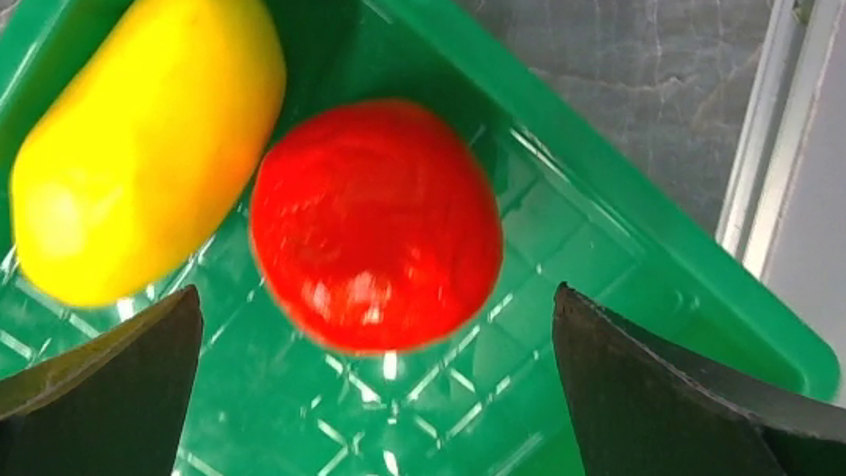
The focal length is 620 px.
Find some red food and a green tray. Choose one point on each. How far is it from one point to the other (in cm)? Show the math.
Red food: pixel (378, 230), depth ≈ 16.5 cm
Green tray: pixel (420, 473), depth ≈ 26.7 cm
Gap in the image plane ≈ 10.9 cm
Depth gap = 26.7 - 16.5 = 10.2 cm
Straight-line distance = √(gap in the image plane² + depth gap²) = √(10.9² + 10.2²) = 14.9 cm
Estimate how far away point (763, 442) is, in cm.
6.7
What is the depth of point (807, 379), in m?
0.177
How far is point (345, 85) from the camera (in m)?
0.217
